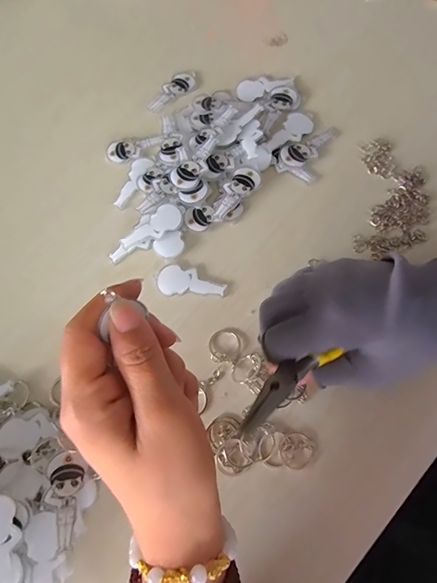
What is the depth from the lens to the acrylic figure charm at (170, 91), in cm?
36.0
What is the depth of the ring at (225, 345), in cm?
27.3
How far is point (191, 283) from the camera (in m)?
0.29
